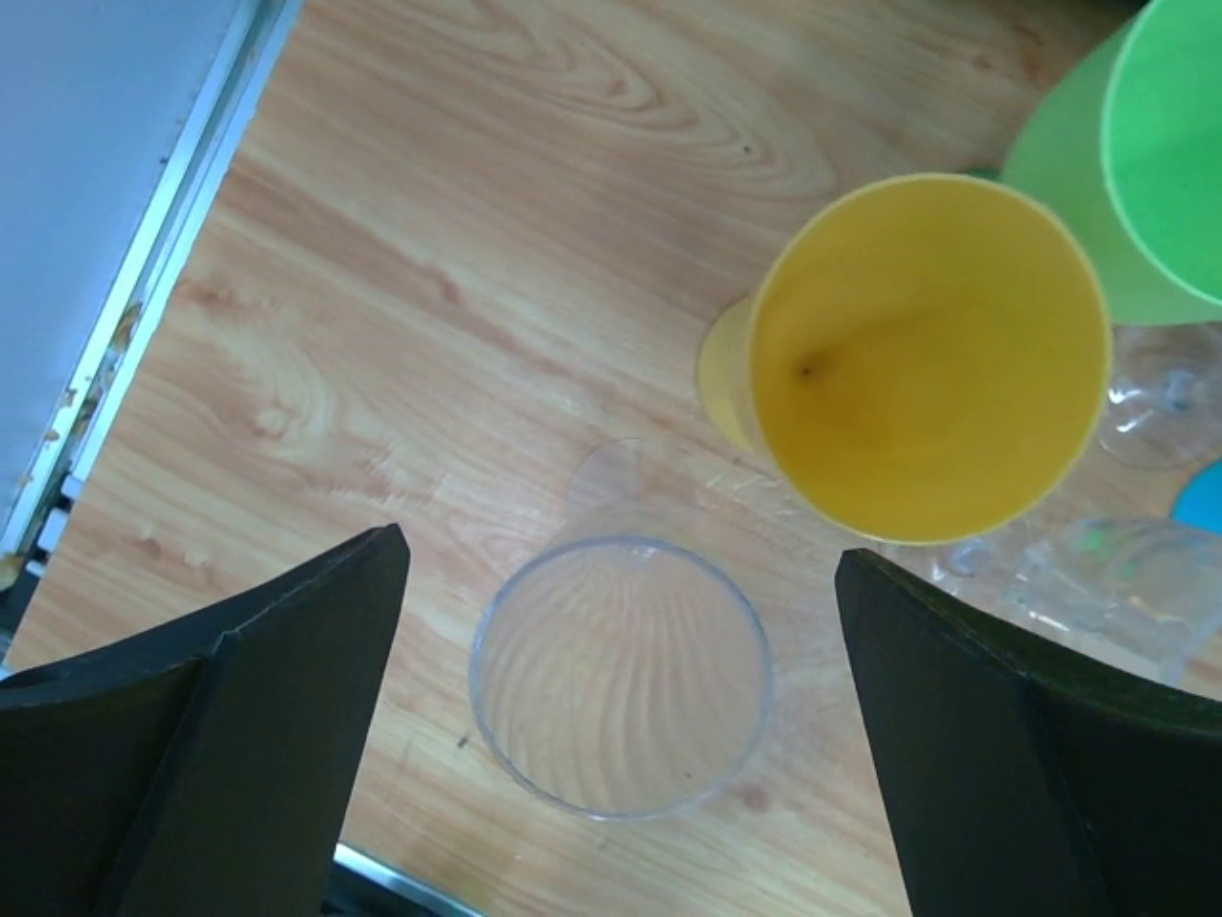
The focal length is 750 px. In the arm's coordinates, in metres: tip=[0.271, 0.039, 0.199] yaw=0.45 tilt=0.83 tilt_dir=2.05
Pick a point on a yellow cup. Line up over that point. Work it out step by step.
Yellow cup: pixel (913, 362)
Going straight down, the gripper lands at: (635, 489)
Gap right in the image: about 0.090 m
Gap up in the image: about 0.050 m
Image right, in the arm's axes = (cos(yaw), sin(yaw)) = (cos(0.45), sin(0.45)) = (0.900, 0.435)
Image up, in the arm's axes = (-sin(yaw), cos(yaw)) = (-0.435, 0.900)
Move = gap right * image right + gap up * image up = 0.090 * (0.900, 0.435) + 0.050 * (-0.435, 0.900) = (0.059, 0.084) m
Goal = tip + move = (0.271, 0.039) + (0.059, 0.084) = (0.330, 0.123) m
Distance to move = sqrt(0.059^2 + 0.084^2) = 0.103 m
Already lined up (within 0.02 m)? 0.103 >= 0.02, so no
